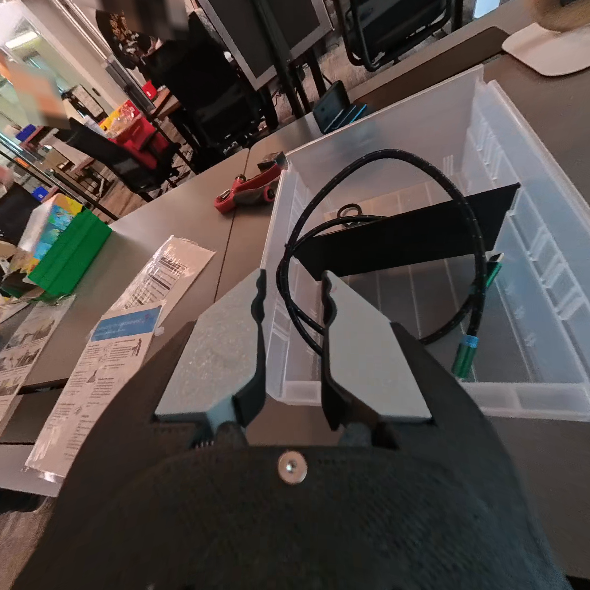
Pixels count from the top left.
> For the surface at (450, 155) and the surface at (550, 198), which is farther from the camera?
The surface at (450, 155).
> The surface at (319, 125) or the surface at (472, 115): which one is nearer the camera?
The surface at (472, 115).
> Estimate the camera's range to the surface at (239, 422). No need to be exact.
Around 7 cm.
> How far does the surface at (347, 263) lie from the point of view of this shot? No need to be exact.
Around 28 cm.
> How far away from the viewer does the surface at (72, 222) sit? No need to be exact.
Around 75 cm.
